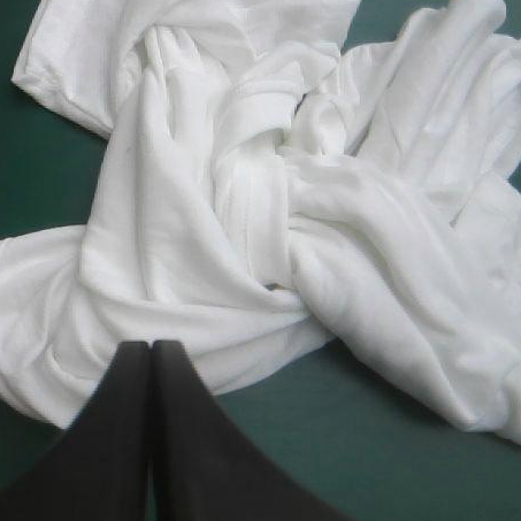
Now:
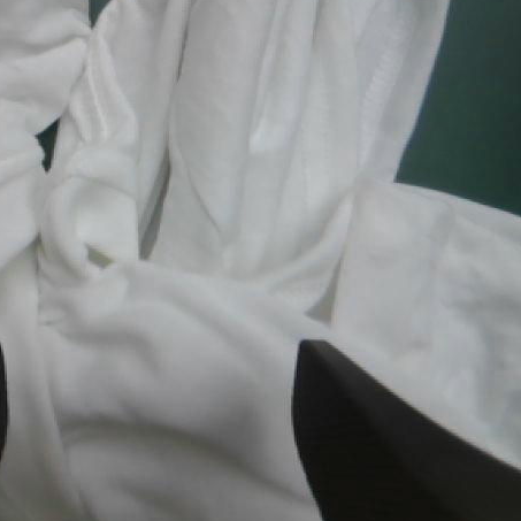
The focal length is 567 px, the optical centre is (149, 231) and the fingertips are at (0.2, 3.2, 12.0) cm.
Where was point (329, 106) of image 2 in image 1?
[468, 136]
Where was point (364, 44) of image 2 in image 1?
[494, 113]
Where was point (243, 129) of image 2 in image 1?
[424, 111]
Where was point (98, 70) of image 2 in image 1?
[343, 71]
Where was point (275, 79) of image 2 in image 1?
[442, 105]
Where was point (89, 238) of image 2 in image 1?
[323, 135]
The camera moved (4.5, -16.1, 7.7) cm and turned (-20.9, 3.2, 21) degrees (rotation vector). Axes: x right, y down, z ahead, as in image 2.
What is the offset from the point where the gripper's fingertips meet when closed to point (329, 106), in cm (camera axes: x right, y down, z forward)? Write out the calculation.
Match in image 1: (468, 136)
Lens distortion: small
Corrected for the turn = (468, 136) rotated by (20.9, -3.2, -21) degrees = (377, -218)
Shift in y = -218 - 106 = -324 px
Pixels from centre = -218 - 231 = -449 px
Depth = (focal length · move down - pixels from centre · move ahead) / shift = (567 · (-16.1) - (-449) · 7.7) / (-324) = (-9128.7 - (-3457.3)) / (-324) = -5671.4 / (-324) = 17.5 cm
Right of the camera = (x - centre x) · depth / focal length = (329 - 149) · 17.5 / 567 = 5.6 cm
Down from the camera = (y - centre y) · depth / focal length = (106 - 231) · 17.5 / 567 = -3.9 cm
Offset = (right, down, depth) - fingertips = (5.6, -3.9, 17.5) - (0.2, 3.2, 12.0) = (5.4, -7.1, 5.5) cm
Between the fingers? no
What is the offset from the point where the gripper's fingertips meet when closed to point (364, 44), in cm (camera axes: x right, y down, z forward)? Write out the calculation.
Match in image 1: (494, 113)
Lens distortion: small
Corrected for the turn = (494, 113) rotated by (20.9, -3.2, -21) degrees = (401, -261)
Shift in y = -261 - 44 = -305 px
Pixels from centre = -261 - 231 = -492 px
Depth = (focal length · move down - pixels from centre · move ahead) / shift = (567 · (-16.1) - (-492) · 7.7) / (-305) = (-9128.7 - (-3788.4)) / (-305) = -5340.3 / (-305) = 17.5 cm
Right of the camera ≈ 6.5 cm
Down from the camera ≈ -5.7 cm
Offset = (right, down, depth) - fingertips = (6.5, -5.7, 17.5) - (0.2, 3.2, 12.0) = (6.3, -8.9, 5.5) cm
Between the fingers? no
